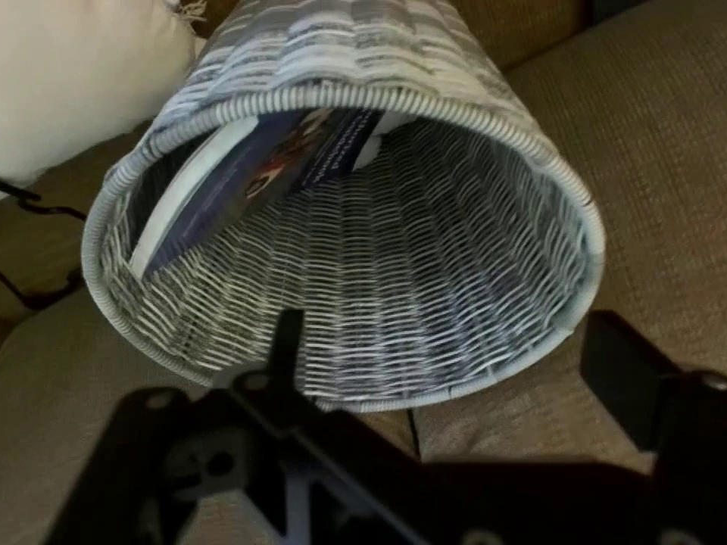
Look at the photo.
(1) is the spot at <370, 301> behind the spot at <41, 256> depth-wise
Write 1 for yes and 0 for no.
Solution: 0
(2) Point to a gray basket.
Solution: <395, 266>
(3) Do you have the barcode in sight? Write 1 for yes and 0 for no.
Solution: 0
